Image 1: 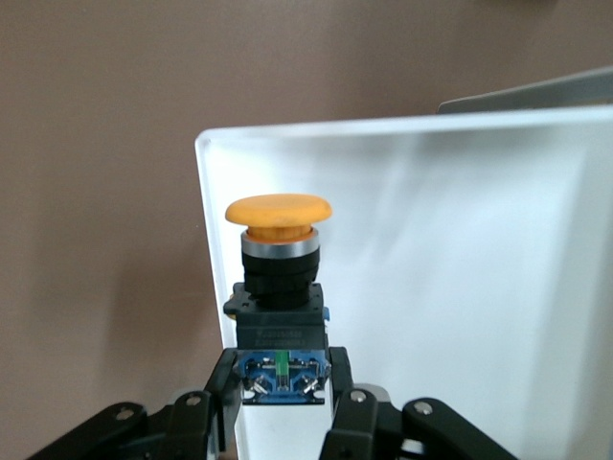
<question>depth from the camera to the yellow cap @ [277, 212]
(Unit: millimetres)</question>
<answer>132</answer>
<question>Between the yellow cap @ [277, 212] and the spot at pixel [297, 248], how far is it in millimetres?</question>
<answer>15</answer>
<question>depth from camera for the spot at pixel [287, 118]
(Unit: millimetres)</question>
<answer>396</answer>
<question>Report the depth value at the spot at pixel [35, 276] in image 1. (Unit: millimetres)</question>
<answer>445</answer>
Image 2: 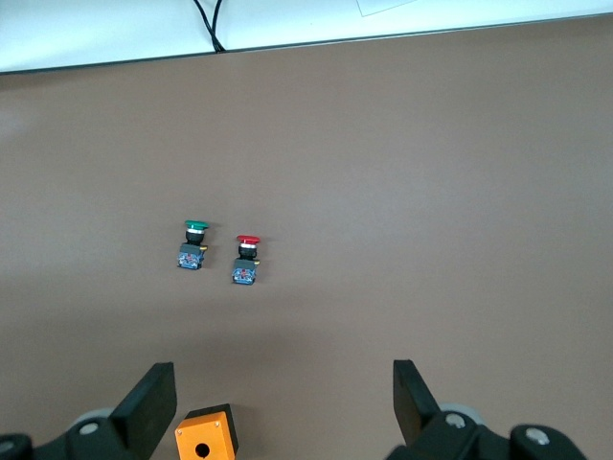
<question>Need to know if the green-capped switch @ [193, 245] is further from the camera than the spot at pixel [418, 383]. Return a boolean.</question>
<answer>True</answer>
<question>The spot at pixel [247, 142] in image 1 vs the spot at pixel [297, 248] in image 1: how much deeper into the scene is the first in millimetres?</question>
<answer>77</answer>
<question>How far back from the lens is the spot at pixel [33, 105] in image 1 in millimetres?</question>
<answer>389</answer>
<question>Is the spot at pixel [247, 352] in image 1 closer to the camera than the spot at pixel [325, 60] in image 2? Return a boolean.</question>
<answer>True</answer>
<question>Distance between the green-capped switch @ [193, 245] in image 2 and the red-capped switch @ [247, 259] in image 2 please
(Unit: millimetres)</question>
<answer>91</answer>
